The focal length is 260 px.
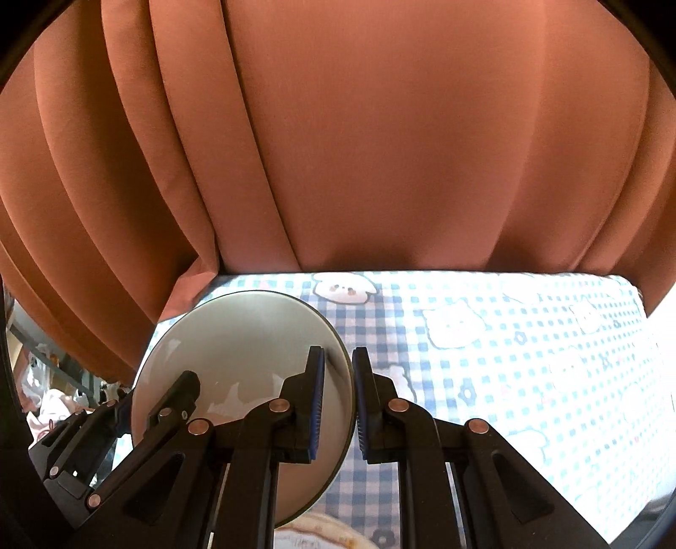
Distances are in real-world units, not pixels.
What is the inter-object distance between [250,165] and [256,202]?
2.18 inches

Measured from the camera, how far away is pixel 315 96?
22.2cm

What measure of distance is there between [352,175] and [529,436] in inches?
16.78

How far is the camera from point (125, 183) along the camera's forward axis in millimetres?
292

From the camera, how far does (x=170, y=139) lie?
0.718ft

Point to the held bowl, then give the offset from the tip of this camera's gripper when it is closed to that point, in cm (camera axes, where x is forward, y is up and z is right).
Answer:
(245,350), offset (1.5, 0.0, -5.5)

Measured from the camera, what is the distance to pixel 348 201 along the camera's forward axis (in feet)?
1.113

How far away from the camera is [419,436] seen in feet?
0.206

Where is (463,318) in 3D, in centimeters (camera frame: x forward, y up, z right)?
(37.7, -4.5, 20.1)

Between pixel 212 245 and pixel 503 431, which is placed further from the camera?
pixel 212 245

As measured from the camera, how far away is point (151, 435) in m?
0.077

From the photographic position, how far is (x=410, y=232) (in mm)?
382

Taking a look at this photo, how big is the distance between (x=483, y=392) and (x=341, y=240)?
30.8cm

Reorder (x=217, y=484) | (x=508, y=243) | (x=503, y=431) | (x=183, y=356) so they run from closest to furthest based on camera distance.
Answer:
(x=217, y=484) → (x=183, y=356) → (x=503, y=431) → (x=508, y=243)

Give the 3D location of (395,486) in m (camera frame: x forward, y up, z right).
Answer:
(0.228, -0.224, 0.067)

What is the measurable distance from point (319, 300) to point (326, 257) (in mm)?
73

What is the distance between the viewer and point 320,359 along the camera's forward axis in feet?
0.342

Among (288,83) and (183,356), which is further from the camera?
(288,83)
